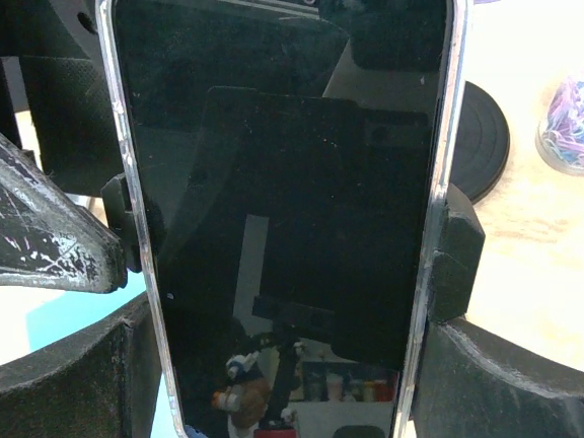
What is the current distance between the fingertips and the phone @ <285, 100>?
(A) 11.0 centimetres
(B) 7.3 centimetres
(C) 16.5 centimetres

(B) 7.3 centimetres

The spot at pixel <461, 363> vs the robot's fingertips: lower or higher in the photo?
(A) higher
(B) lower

(B) lower

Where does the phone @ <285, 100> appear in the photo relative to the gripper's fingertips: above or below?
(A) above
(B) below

(A) above

